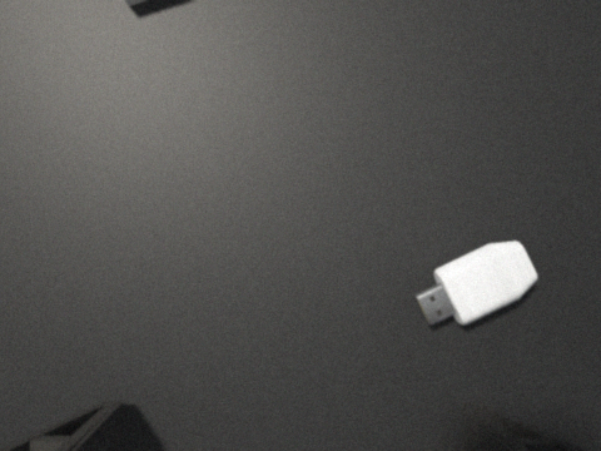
What's the planar correction from the current tool axis to the plug at [477, 283] (cm)? Answer: right: 4.3 cm / up: 3.6 cm
What's the offset between my fingertips and the spot at [159, 11], per axis of my own frame (cm)? Answer: left: 3.3 cm / up: 10.4 cm / forward: 0.5 cm
Fingertips to the spot at [448, 34], what's the distance (cm)? Answer: 10.6 cm
